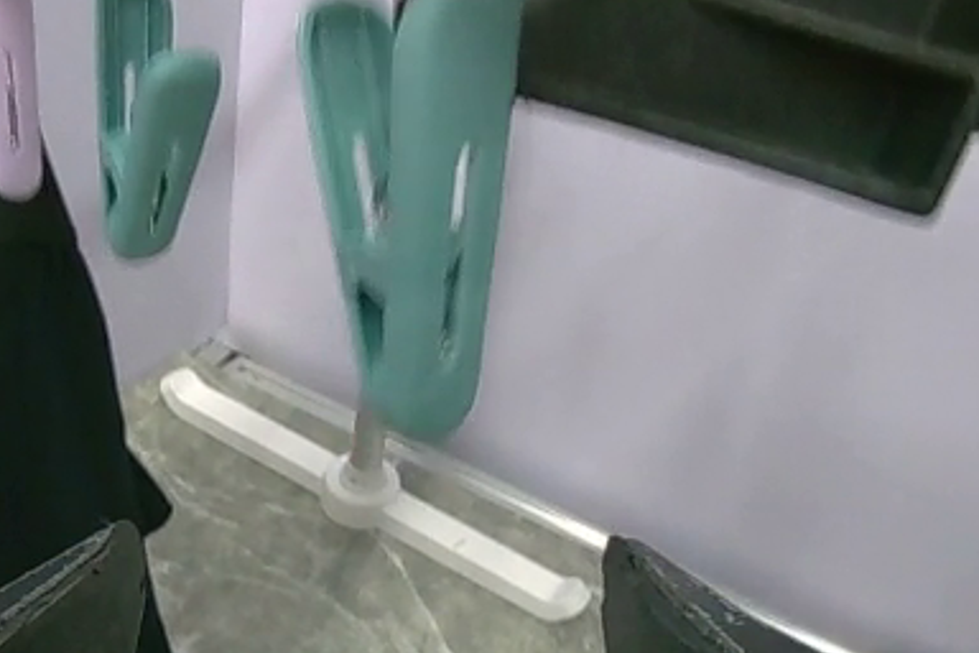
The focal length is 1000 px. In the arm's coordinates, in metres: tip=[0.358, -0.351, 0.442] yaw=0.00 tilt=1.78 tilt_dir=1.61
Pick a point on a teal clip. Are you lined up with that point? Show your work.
Teal clip: at (419, 202)
Going straight down, the gripper lands at: (369, 556)
Gap right in the picture ≈ -0.001 m
Gap up in the picture ≈ 0.009 m
Picture right, in the arm's axes = (cos(yaw), sin(yaw)) = (cos(0.00), sin(0.00)) = (1.000, 0.000)
Picture up, in the arm's axes = (-sin(yaw), cos(yaw)) = (0.000, 1.000)
Move = gap right × picture right + gap up × picture up = -0.001 × (1.000, 0.000) + 0.009 × (0.000, 1.000) = (-0.001, 0.009) m
Goal = tip + move = (0.358, -0.351) + (-0.001, 0.009) = (0.357, -0.342) m
Distance to move = √((-0.001)² + 0.009²) = 0.009 m
Lined up (within 0.02 m)? 0.009 < 0.02, so yes
